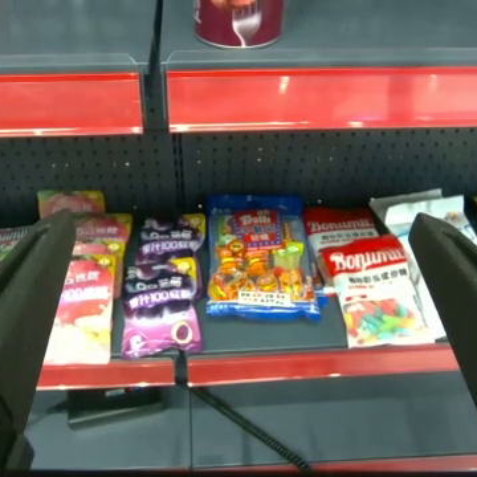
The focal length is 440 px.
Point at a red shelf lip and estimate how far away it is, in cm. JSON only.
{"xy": [412, 97], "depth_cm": 29.4}
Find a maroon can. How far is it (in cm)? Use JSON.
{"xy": [237, 24], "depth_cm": 29.3}
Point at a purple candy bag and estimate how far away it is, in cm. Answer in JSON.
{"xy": [162, 319], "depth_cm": 60.5}
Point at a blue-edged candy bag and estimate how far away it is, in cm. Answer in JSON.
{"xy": [261, 280], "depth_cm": 63.3}
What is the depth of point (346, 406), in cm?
94.9
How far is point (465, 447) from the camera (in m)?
0.914
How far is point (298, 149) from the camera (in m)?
0.705
